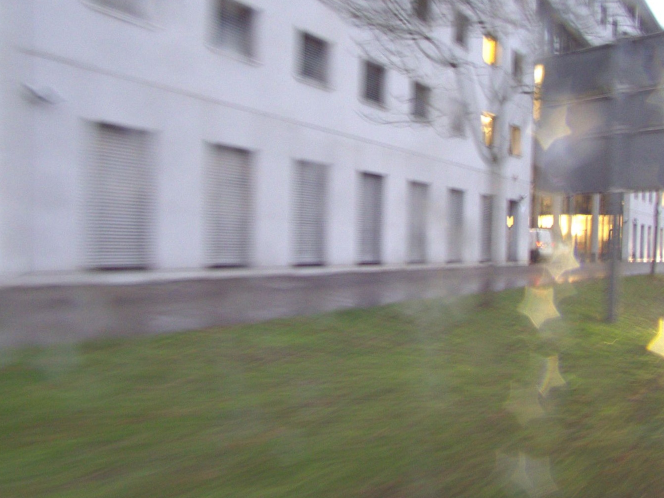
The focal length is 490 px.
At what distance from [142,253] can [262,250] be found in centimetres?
309

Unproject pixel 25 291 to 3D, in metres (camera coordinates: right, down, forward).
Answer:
(-5.29, 0.72, 8.63)

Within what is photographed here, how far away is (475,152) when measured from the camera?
20801 mm

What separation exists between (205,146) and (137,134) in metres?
1.53

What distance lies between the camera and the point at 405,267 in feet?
57.3

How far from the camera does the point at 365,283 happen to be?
11845mm

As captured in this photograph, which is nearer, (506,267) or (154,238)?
(154,238)

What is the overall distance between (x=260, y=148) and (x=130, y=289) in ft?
17.0

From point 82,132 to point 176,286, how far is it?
134 inches

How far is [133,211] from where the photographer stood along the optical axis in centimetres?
1075

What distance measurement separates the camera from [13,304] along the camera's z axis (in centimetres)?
720

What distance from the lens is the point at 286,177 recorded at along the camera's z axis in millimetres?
13444

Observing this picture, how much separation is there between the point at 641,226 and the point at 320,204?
38229 mm

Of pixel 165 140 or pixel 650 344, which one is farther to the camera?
pixel 165 140

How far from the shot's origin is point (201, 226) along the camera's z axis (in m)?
11.6

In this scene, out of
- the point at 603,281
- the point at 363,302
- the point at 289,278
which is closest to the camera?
the point at 363,302

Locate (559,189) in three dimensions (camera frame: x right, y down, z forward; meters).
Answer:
(4.19, -1.05, 8.98)

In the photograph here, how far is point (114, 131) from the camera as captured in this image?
10.4 m

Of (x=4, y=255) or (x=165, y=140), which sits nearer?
(x=4, y=255)

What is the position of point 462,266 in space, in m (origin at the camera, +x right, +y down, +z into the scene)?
(5.28, 0.67, 19.74)

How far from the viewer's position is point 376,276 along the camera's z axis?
1387cm

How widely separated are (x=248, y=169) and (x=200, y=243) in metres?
2.37

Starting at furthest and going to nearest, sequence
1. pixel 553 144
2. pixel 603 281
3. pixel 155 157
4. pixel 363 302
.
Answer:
pixel 603 281, pixel 155 157, pixel 553 144, pixel 363 302
